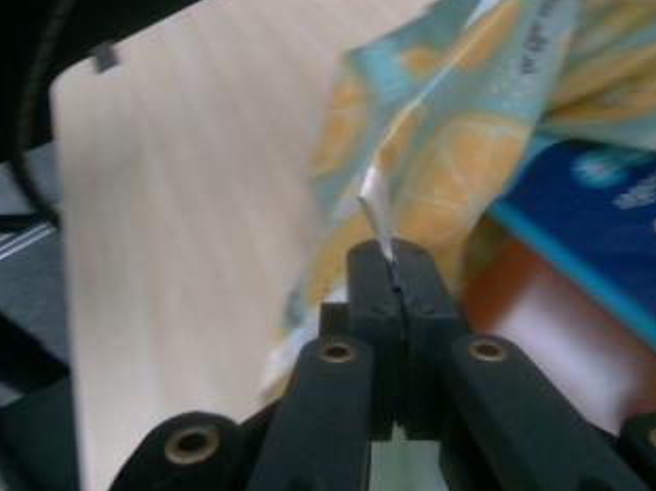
From the camera's viewpoint, the closer of the surface at 239,53 and the bag at 444,150 is the bag at 444,150.
The blue box at 654,253 appears at a camera distance of 0.135 metres.
The actual distance between the bag at 444,150 and the surface at 239,53 is close to 0.248 metres.
